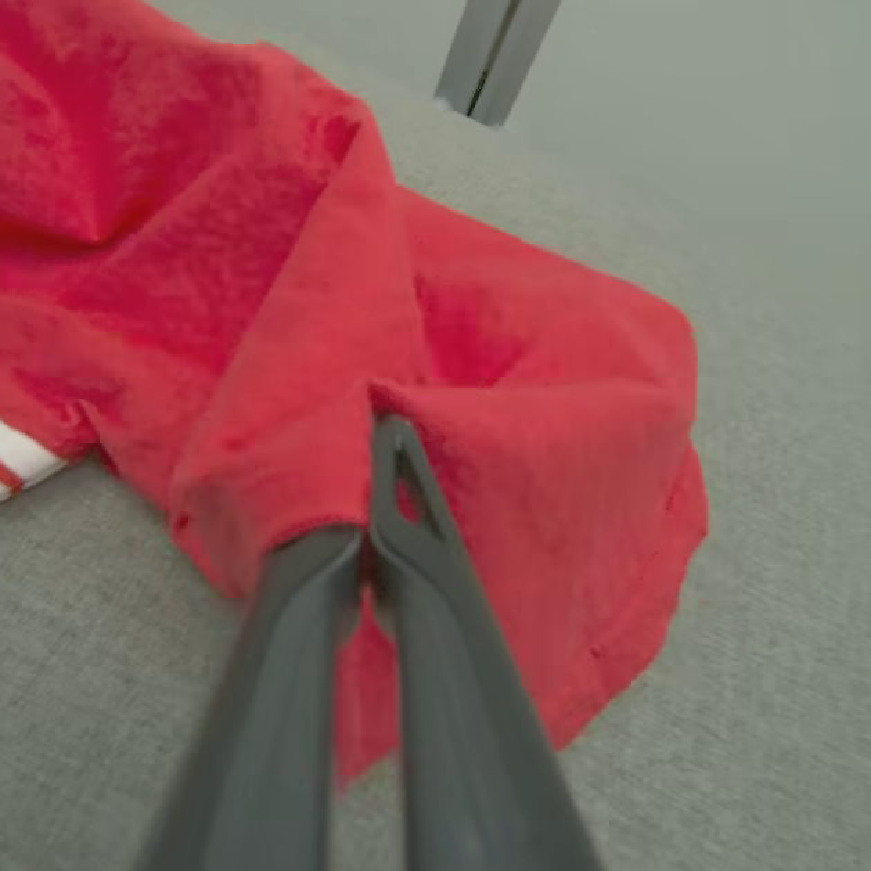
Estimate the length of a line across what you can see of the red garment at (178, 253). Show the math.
Real span: about 12.3 cm
Edges: (95, 446), (269, 47)
Span in the image = sqrt((269 - 95)^2 + (446 - 47)^2) = 435 px
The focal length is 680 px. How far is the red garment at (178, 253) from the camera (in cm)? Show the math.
Depth = focal length * real span / span in the image = 680 * 12.3 / 435 = 19.2 cm
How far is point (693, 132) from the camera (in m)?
0.60
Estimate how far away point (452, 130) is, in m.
0.35
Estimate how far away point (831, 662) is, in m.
0.20
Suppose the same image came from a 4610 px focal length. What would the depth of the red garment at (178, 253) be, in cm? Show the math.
Depth = focal length * real span / span in the image = 4610 * 12.3 / 435 = 130.4 cm
